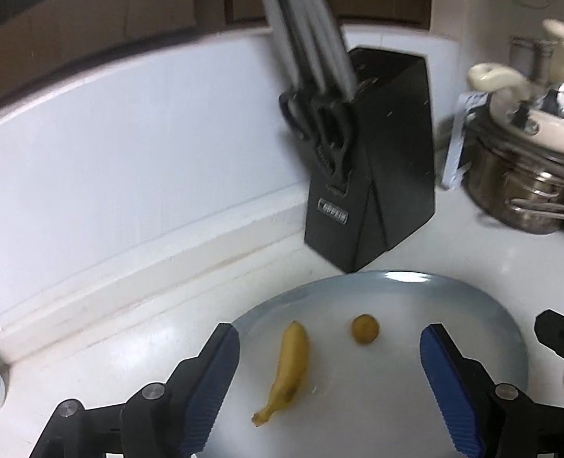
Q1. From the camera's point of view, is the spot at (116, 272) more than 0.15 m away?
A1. Yep

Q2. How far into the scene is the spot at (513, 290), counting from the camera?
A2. 0.300 m

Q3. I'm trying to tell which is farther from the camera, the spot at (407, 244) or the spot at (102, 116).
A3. The spot at (407, 244)

